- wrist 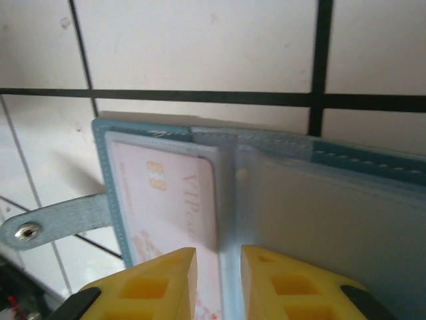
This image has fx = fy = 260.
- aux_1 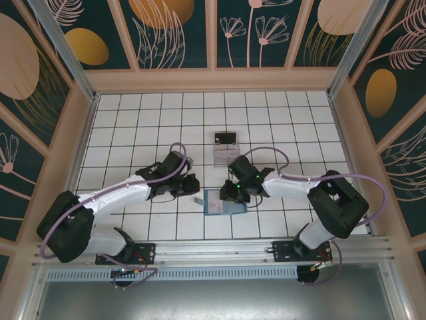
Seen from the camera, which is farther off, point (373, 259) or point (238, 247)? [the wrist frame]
Point (238, 247)
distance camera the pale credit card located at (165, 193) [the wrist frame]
4.1 inches
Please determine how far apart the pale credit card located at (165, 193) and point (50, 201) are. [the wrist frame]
5.3 inches
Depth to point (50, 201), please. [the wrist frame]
7.5 inches
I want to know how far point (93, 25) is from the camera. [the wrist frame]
4.2 inches
